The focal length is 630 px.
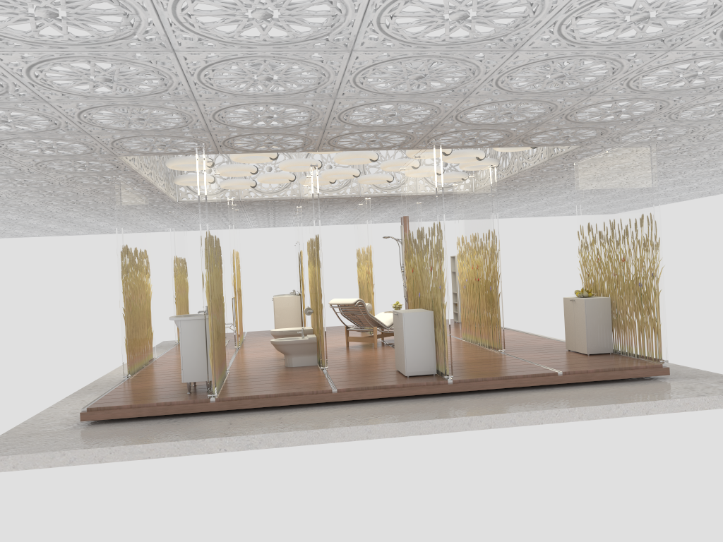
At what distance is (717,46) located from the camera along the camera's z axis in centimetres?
477

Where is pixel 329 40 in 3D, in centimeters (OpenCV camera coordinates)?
(-22, -157, 425)

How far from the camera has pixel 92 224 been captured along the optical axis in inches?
635

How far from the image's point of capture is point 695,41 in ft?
15.2

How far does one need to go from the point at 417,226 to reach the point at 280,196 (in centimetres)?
575

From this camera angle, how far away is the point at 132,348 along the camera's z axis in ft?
27.0

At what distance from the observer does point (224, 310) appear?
782cm

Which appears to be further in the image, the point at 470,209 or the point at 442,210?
the point at 470,209

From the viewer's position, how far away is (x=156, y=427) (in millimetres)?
5955

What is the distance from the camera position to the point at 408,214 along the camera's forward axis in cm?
817

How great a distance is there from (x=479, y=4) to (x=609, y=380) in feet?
16.0

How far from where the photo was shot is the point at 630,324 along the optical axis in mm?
7651

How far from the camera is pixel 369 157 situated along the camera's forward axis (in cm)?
981

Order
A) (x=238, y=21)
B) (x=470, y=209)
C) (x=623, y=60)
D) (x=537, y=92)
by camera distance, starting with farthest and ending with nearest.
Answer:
(x=470, y=209)
(x=537, y=92)
(x=623, y=60)
(x=238, y=21)

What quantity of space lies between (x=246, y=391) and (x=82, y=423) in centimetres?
163

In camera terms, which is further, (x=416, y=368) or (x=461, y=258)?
(x=461, y=258)

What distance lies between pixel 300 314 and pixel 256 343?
4.73 feet

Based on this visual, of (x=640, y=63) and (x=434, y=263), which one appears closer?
(x=640, y=63)

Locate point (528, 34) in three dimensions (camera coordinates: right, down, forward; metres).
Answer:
(1.15, -1.64, 4.33)

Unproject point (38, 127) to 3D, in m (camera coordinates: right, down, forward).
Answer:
(-3.19, -1.42, 6.18)

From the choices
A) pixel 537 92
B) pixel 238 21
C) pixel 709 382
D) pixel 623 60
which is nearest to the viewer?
pixel 238 21

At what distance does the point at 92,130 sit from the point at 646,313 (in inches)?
253

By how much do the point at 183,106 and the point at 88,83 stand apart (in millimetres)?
922
